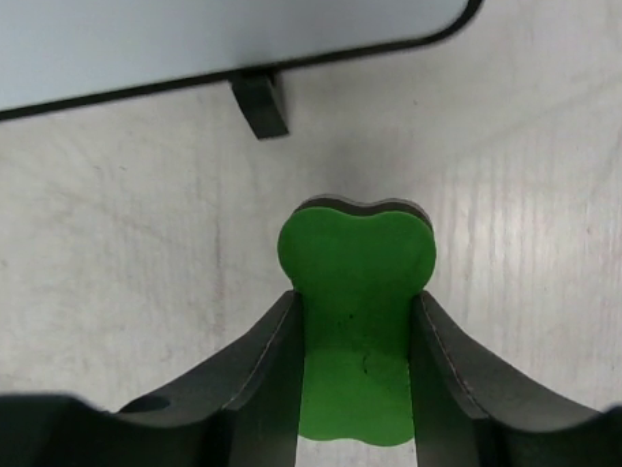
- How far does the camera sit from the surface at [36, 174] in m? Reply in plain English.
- Approximately 0.232 meters.
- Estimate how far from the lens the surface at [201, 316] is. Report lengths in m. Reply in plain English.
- It's roughly 0.231 meters from the lens.
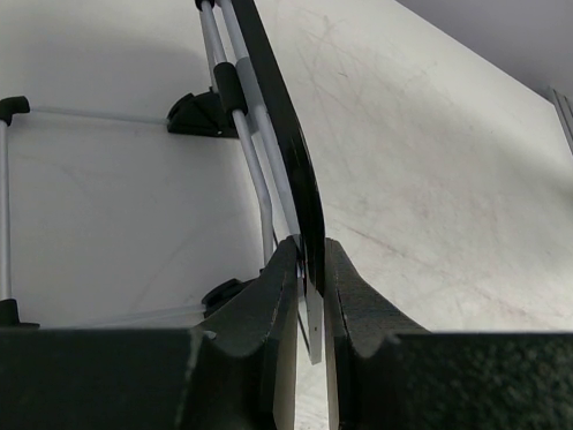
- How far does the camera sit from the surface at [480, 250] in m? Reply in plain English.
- Approximately 0.442 meters.
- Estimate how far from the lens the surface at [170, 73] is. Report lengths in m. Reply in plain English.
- It's roughly 0.385 meters from the lens.
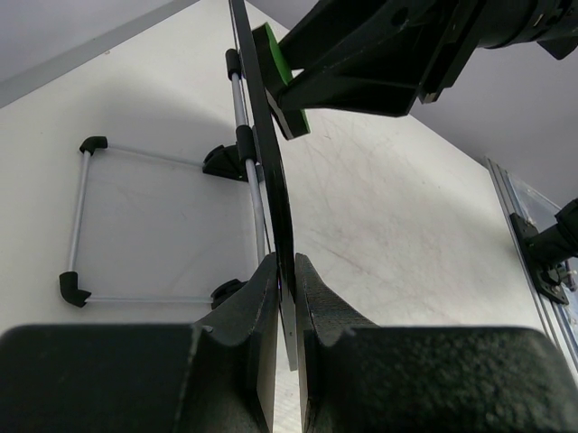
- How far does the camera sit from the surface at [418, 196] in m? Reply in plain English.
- Approximately 0.575 meters.
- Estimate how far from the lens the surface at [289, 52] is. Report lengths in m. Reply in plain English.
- It's roughly 0.220 meters from the lens.
